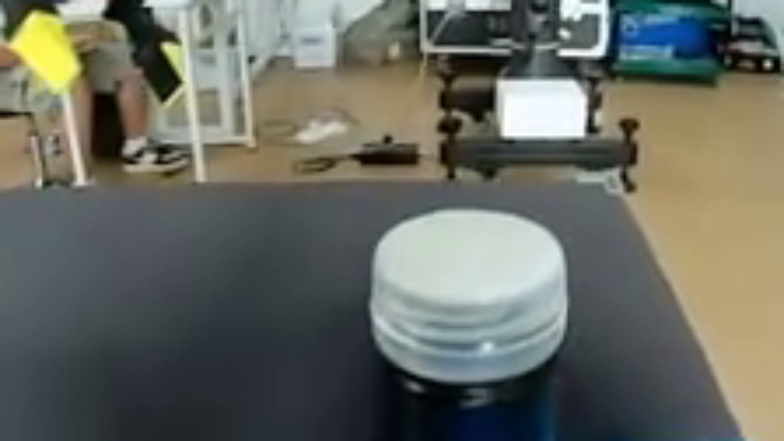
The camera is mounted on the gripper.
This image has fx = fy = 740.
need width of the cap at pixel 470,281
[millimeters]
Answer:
38 mm.
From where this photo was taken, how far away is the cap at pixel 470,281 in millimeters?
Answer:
141 mm.
